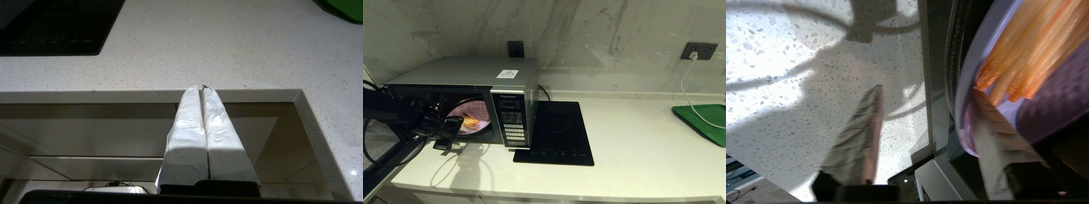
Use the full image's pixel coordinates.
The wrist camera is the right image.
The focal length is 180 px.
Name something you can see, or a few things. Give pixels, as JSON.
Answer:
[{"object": "plate", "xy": [967, 71]}]

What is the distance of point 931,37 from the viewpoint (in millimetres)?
168

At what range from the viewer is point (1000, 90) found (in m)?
0.147

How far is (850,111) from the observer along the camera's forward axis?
0.182 metres

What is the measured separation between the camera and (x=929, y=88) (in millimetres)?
215

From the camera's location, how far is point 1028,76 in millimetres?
138
